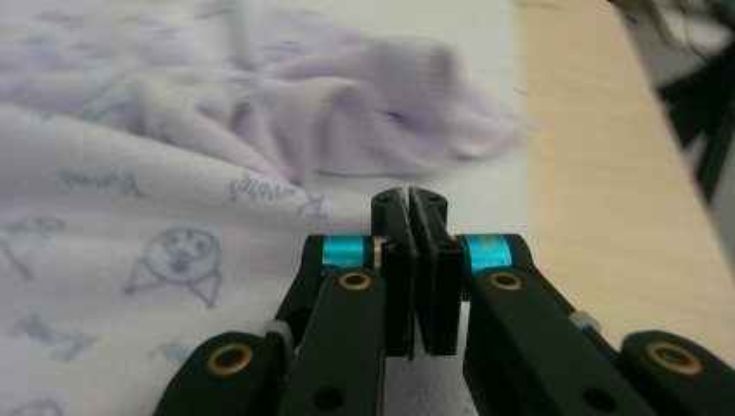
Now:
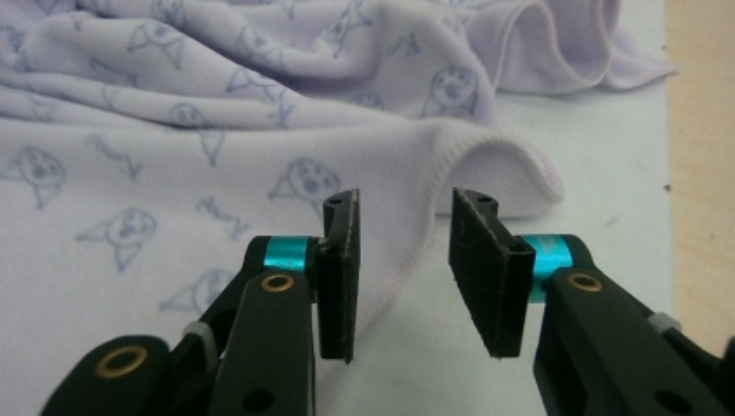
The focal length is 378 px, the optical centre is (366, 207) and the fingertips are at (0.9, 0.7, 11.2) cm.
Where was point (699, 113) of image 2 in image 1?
[563, 168]
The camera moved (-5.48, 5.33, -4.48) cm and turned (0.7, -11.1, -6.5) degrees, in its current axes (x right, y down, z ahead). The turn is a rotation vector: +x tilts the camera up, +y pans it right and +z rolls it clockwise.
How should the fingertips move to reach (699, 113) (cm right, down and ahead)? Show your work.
Match in image 1: (563, 168)
Lens distortion: small
With the camera's turn undone = (563, 168) rotated by (-0.7, 11.1, 6.5) degrees = (671, 198)
Disparity in y = 198 - 113 = 85 px
Pixels from centre = 198 - 207 = -9 px
Depth = (focal length · move down - pixels from centre · move ahead) / disparity = (378 · 5.33 - (-9) · (-4.48)) / 85 = (2014.74 - 40.32) / 85 = 1974.42 / 85 = 23.2 cm
Right of the camera ≈ 20.6 cm
Down from the camera ≈ -5.8 cm
Offset = (right, down, depth) - fingertips = (20.6, -5.8, 23.2) - (0.9, 0.7, 11.2) = (19.7, -6.5, 12.0) cm
Between the fingers? no
